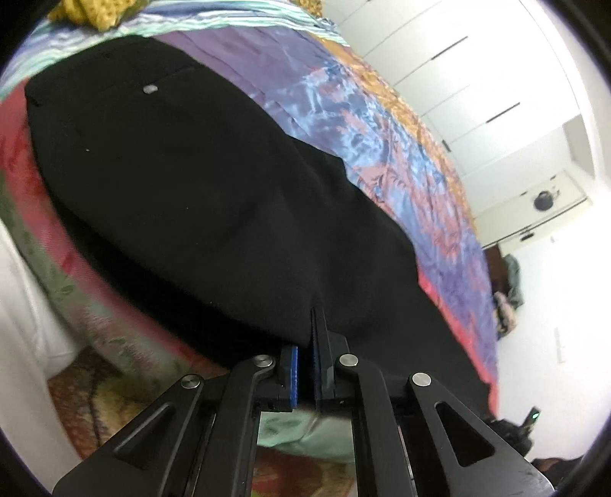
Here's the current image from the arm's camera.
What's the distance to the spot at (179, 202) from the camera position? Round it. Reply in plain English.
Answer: The image puts the spot at (179, 202) at a depth of 12cm.
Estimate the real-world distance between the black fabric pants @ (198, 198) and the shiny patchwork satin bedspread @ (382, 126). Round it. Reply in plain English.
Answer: Measured in 3D, the distance from the black fabric pants @ (198, 198) to the shiny patchwork satin bedspread @ (382, 126) is 56cm.
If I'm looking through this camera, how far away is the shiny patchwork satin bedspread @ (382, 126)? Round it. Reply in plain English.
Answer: Seen from the camera, the shiny patchwork satin bedspread @ (382, 126) lies at a depth of 53cm.
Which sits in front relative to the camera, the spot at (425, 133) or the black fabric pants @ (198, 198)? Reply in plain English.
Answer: Comparing the spot at (425, 133) with the black fabric pants @ (198, 198), the nearer to the camera is the black fabric pants @ (198, 198).
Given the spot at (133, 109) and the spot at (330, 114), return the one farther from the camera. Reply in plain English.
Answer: Between the spot at (330, 114) and the spot at (133, 109), the one that lies farther from the camera is the spot at (330, 114).
